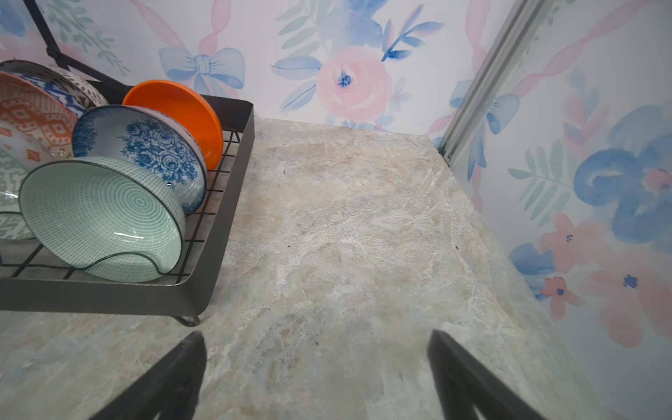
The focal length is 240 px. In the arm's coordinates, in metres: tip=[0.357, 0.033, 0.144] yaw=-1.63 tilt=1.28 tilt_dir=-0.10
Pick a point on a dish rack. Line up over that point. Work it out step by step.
Dish rack: pixel (43, 285)
Spot straight below the gripper: (299, 409)
Offset right in the image ≈ -0.185 m
Offset up in the image ≈ 0.048 m
Image right, in the arm's axes = (cos(yaw), sin(yaw)) = (cos(-1.63), sin(-1.63)) = (-0.059, -0.998)
Image up, in the arm's axes = (-sin(yaw), cos(yaw)) = (0.998, -0.059)
Move = offset right × image right + offset up × image up = -0.185 × (-0.059, -0.998) + 0.048 × (0.998, -0.059) = (0.059, 0.182) m
Goal = tip + move = (0.357, 0.033) + (0.059, 0.182) = (0.416, 0.215) m
Length of the move = √(0.059² + 0.182²) = 0.191 m
Already lined up (within 0.02 m)? 0.191 ≥ 0.02, so no
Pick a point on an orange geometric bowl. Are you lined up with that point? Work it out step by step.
Orange geometric bowl: pixel (164, 97)
Spot straight below the gripper: (299, 409)
Offset right in the image ≈ -0.186 m
Offset up in the image ≈ 0.251 m
Image right, in the arm's axes = (cos(yaw), sin(yaw)) = (cos(-1.63), sin(-1.63)) = (-0.059, -0.998)
Image up, in the arm's axes = (-sin(yaw), cos(yaw)) = (0.998, -0.059)
Move = offset right × image right + offset up × image up = -0.186 × (-0.059, -0.998) + 0.251 × (0.998, -0.059) = (0.261, 0.171) m
Goal = tip + move = (0.357, 0.033) + (0.261, 0.171) = (0.618, 0.204) m
Length of the move = √(0.261² + 0.171²) = 0.312 m
Lined up (within 0.02 m)? 0.312 ≥ 0.02, so no
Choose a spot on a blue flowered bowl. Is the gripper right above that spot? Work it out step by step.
Blue flowered bowl: pixel (134, 134)
Spot straight below the gripper: (299, 409)
Offset right in the image ≈ -0.203 m
Offset up in the image ≈ 0.204 m
Image right, in the arm's axes = (cos(yaw), sin(yaw)) = (cos(-1.63), sin(-1.63)) = (-0.059, -0.998)
Image up, in the arm's axes = (-sin(yaw), cos(yaw)) = (0.998, -0.059)
Move = offset right × image right + offset up × image up = -0.203 × (-0.059, -0.998) + 0.204 × (0.998, -0.059) = (0.216, 0.191) m
Goal = tip + move = (0.357, 0.033) + (0.216, 0.191) = (0.573, 0.224) m
Length of the move = √(0.216² + 0.191²) = 0.288 m
Lined up (within 0.02 m)? 0.288 ≥ 0.02, so no
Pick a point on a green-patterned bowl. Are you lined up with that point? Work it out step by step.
Green-patterned bowl: pixel (101, 210)
Spot straight below the gripper: (299, 409)
Offset right in the image ≈ -0.193 m
Offset up in the image ≈ 0.119 m
Image right, in the arm's axes = (cos(yaw), sin(yaw)) = (cos(-1.63), sin(-1.63)) = (-0.059, -0.998)
Image up, in the arm's axes = (-sin(yaw), cos(yaw)) = (0.998, -0.059)
Move = offset right × image right + offset up × image up = -0.193 × (-0.059, -0.998) + 0.119 × (0.998, -0.059) = (0.130, 0.186) m
Goal = tip + move = (0.357, 0.033) + (0.130, 0.186) = (0.487, 0.219) m
Length of the move = √(0.130² + 0.186²) = 0.227 m
Lined up (within 0.02 m)? 0.227 ≥ 0.02, so no
